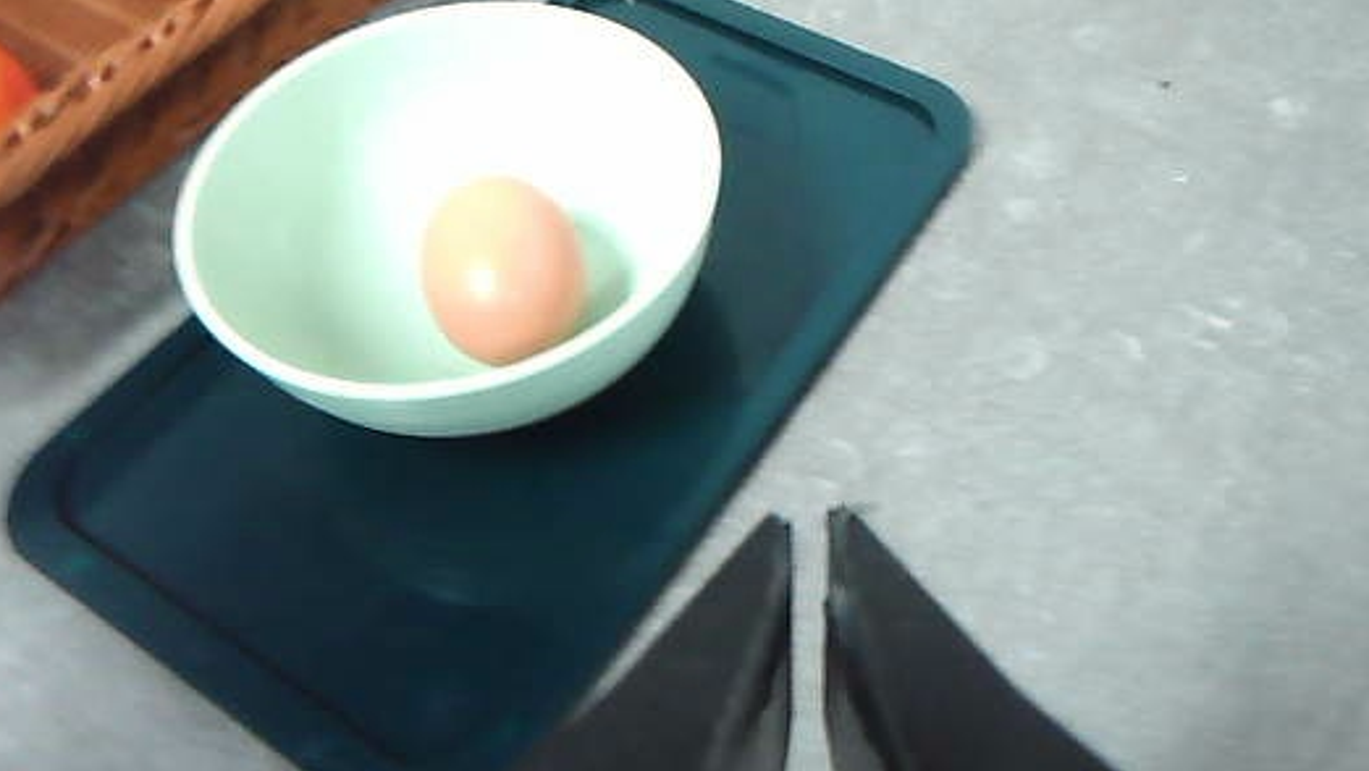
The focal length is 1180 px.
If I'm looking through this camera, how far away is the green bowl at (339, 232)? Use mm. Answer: Approx. 327 mm
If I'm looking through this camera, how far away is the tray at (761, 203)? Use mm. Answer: Approx. 372 mm
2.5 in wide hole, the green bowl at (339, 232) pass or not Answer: No
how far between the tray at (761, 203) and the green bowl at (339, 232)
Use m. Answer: Approx. 0.123 m
